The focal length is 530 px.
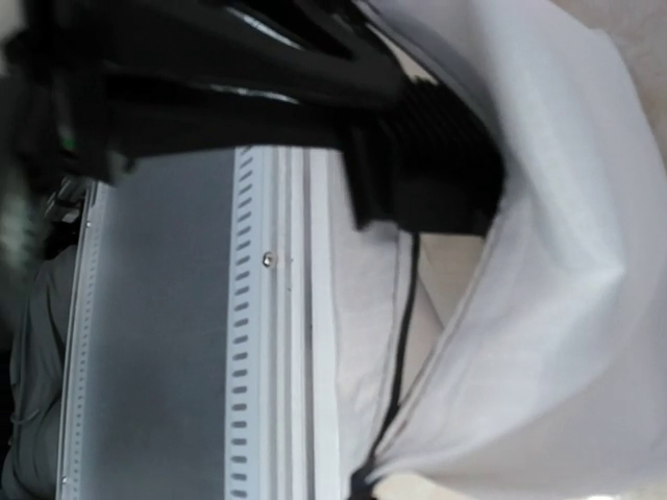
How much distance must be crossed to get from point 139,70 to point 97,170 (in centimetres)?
4.2

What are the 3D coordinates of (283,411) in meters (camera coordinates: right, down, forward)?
(-0.025, 0.092, 0.296)

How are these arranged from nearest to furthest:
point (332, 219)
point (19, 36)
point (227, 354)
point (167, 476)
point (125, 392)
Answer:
point (19, 36)
point (332, 219)
point (227, 354)
point (167, 476)
point (125, 392)

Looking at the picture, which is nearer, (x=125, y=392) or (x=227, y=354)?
(x=227, y=354)

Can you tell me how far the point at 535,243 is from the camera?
11.4cm

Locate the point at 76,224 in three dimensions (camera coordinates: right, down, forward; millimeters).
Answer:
(-447, -46, 891)

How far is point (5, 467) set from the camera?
838mm

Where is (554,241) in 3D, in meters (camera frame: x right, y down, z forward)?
(0.049, -0.002, 0.110)

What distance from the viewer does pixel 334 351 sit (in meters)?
0.277

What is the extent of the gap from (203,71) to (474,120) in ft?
0.251

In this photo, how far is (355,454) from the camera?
0.818 ft

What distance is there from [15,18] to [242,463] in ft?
0.905

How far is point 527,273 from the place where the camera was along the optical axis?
114mm

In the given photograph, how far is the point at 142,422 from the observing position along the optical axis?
44.5 cm

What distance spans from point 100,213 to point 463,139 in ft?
2.120

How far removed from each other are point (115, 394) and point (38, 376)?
17.66 inches

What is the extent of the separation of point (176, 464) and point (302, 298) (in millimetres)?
185

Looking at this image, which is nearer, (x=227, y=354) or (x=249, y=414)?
(x=249, y=414)

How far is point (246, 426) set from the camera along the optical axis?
320 mm

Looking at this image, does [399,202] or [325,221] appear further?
[325,221]

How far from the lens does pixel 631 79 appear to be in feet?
0.571

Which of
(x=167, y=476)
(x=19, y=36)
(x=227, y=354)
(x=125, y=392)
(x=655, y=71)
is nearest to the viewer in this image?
(x=19, y=36)

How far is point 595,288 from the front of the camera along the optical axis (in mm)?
102
